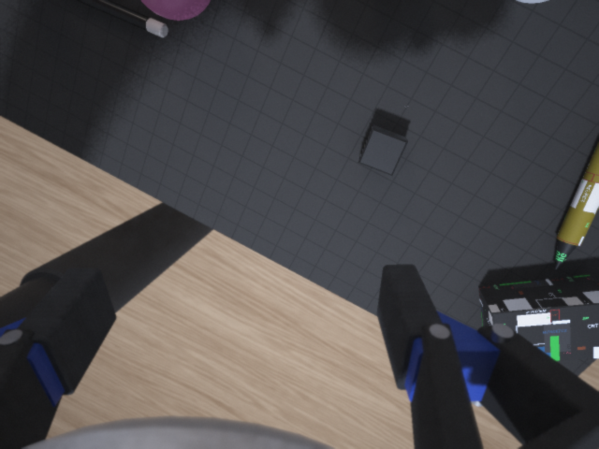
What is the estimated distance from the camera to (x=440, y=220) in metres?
0.296

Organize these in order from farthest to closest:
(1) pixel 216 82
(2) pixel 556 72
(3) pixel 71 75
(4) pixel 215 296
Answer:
1. (4) pixel 215 296
2. (3) pixel 71 75
3. (1) pixel 216 82
4. (2) pixel 556 72

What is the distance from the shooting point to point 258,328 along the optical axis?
1.371 m

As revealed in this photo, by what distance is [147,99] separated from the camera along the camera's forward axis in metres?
0.310

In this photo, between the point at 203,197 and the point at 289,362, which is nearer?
the point at 203,197

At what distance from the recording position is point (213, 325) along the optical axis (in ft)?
4.619

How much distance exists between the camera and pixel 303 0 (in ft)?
0.860

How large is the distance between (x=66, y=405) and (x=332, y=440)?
1.256m

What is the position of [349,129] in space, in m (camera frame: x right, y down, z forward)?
(0.039, -0.074, 0.286)

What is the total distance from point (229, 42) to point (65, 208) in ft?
4.415

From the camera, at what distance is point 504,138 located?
0.267 m

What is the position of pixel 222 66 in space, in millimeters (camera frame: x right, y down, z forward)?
(-60, -123, 289)

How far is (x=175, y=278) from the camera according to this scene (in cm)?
136.7

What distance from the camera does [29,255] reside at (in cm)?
147.0

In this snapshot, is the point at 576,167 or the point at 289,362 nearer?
the point at 576,167

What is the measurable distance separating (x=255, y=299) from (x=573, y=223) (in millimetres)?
1155

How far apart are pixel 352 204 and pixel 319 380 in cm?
124.9

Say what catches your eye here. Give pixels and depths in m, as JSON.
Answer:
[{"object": "box", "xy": [548, 313], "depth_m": 0.263}, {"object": "marker", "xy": [579, 212], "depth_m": 0.261}]
